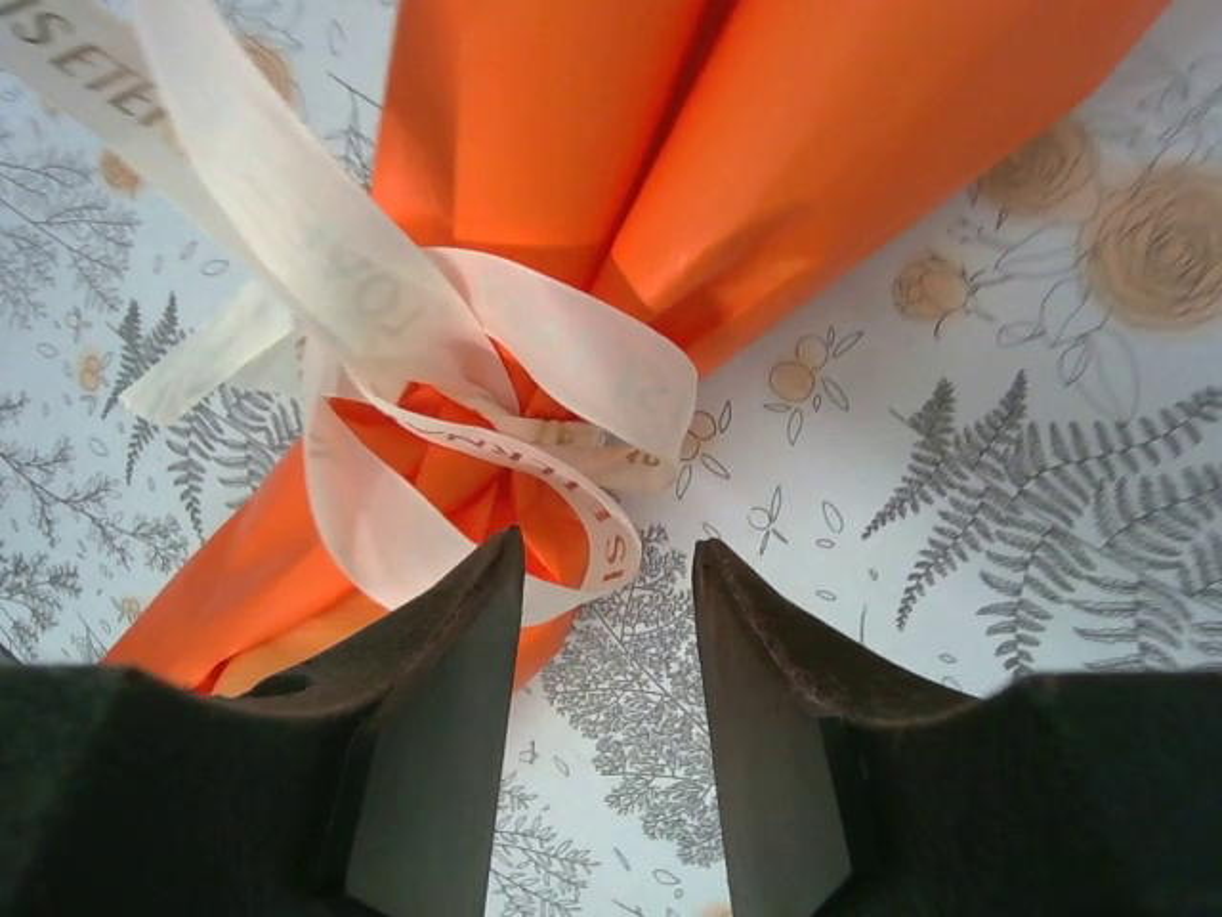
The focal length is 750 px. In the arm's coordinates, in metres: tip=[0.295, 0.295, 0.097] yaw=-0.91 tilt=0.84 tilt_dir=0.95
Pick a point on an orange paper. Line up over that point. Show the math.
Orange paper: at (694, 161)
Spot straight below the gripper: (694, 499)
Gap right in the picture ≈ 0.016 m
Gap up in the picture ≈ 0.076 m
Picture right, in the arm's axes = (cos(yaw), sin(yaw)) = (cos(-0.91), sin(-0.91)) = (0.614, -0.790)
Picture up, in the arm's axes = (-sin(yaw), cos(yaw)) = (0.790, 0.614)
Move = gap right * picture right + gap up * picture up = 0.016 * (0.614, -0.790) + 0.076 * (0.790, 0.614) = (0.070, 0.034) m
Goal = tip + move = (0.295, 0.295) + (0.070, 0.034) = (0.365, 0.329) m
Distance to move = sqrt(0.070^2 + 0.034^2) = 0.078 m
Lined up to begin with (within 0.02 m)? 0.078 >= 0.02, so no
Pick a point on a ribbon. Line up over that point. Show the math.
Ribbon: at (354, 314)
Spot straight below the gripper: (694, 499)
Gap right in the picture ≈ -0.049 m
Gap up in the picture ≈ 0.047 m
Picture right, in the arm's axes = (cos(yaw), sin(yaw)) = (cos(-0.91), sin(-0.91)) = (0.614, -0.790)
Picture up, in the arm's axes = (-sin(yaw), cos(yaw)) = (0.790, 0.614)
Move = gap right * picture right + gap up * picture up = -0.049 * (0.614, -0.790) + 0.047 * (0.790, 0.614) = (0.007, 0.068) m
Goal = tip + move = (0.295, 0.295) + (0.007, 0.068) = (0.302, 0.363) m
Distance to move = sqrt(0.007^2 + 0.068^2) = 0.068 m
Lined up to begin with (within 0.02 m)? 0.068 >= 0.02, so no
